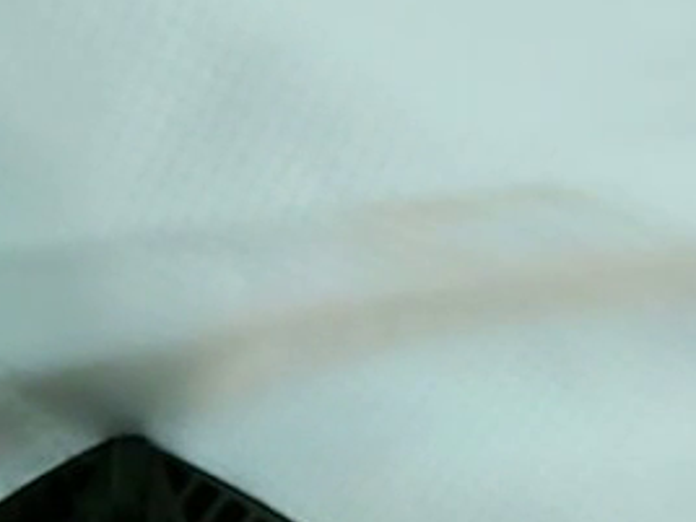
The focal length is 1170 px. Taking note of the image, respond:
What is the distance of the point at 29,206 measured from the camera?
0.446 feet

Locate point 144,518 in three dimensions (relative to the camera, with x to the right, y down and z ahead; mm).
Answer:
(-23, 29, 128)

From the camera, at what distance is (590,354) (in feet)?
0.470

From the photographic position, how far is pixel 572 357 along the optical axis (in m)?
0.143

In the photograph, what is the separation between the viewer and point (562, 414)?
145mm

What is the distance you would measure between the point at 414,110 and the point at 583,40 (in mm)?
21

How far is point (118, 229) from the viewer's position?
0.137 m

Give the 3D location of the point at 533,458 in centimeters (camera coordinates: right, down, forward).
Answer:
(2.3, 2.4, 14.5)

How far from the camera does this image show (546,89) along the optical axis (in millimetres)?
136

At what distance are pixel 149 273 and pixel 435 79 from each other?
4.0 centimetres

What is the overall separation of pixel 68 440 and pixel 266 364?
0.090ft

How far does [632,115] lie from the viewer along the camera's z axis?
0.450 ft

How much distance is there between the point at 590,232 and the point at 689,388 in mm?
24

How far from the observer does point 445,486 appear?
14.6 centimetres
